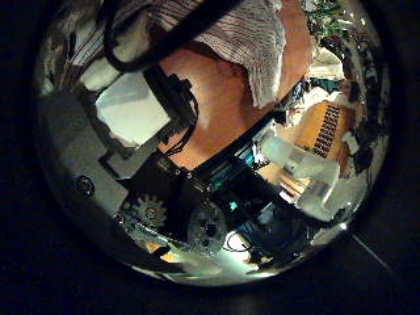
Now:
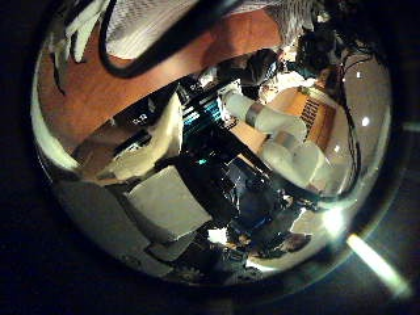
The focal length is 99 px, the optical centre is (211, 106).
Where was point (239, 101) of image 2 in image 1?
[277, 147]
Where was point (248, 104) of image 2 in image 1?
[287, 151]
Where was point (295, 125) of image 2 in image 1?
[333, 175]
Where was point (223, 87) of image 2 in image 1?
[259, 132]
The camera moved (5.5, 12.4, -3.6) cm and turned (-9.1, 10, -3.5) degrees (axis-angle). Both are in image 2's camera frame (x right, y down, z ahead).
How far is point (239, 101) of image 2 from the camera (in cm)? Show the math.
Match in image 1: (277, 147)
Lens distortion: too large to triangulate
Depth: about 37.1 cm
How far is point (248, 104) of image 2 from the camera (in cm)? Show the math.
Match in image 1: (287, 151)
Lens distortion: too large to triangulate
Depth: about 34.4 cm
